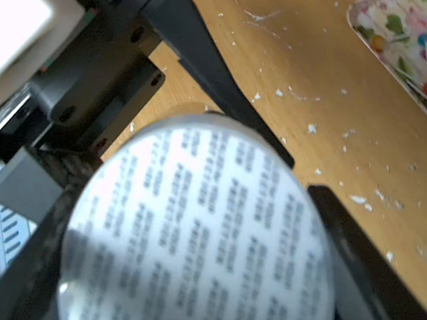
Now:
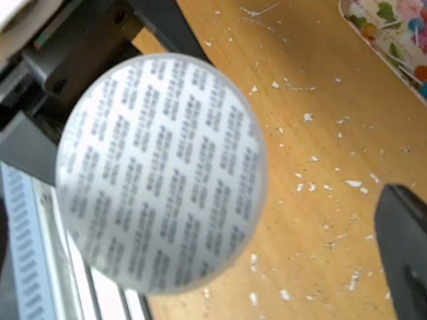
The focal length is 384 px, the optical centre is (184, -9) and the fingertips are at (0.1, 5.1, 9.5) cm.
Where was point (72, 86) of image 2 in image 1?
[80, 111]
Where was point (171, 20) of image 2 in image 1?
[199, 46]
